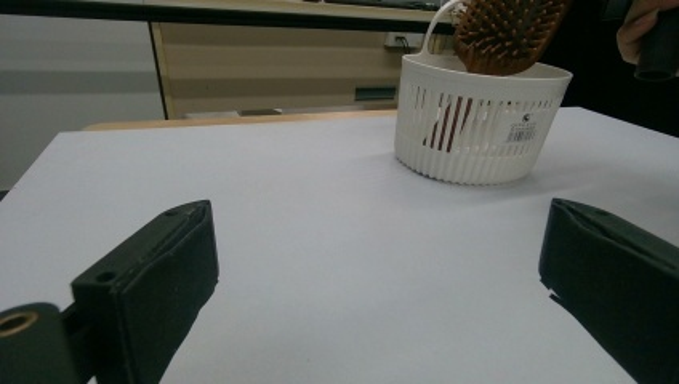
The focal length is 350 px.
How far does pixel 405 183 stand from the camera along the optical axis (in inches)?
12.82

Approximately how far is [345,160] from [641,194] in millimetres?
293

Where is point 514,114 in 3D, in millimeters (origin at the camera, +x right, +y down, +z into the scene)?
(146, -65, 289)

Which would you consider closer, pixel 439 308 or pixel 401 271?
pixel 439 308

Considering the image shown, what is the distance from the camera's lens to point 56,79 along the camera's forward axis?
112.9 centimetres

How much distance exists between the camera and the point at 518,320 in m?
0.188

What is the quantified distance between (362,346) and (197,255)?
4.53 inches

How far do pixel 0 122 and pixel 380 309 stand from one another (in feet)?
4.879

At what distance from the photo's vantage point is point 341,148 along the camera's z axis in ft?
1.286

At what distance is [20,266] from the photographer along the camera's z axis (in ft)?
0.656

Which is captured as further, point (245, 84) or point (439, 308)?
point (245, 84)

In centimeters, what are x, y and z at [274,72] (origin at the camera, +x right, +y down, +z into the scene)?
(-26.8, -49.0, 142.2)

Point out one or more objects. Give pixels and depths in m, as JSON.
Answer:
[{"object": "brush", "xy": [508, 37], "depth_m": 0.311}, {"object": "basket", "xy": [481, 120], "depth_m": 0.291}]

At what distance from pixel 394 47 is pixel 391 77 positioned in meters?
0.137

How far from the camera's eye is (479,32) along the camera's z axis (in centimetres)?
31.9

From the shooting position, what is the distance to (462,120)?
29.6cm

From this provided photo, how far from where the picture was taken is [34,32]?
3.475ft

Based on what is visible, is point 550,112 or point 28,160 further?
point 28,160
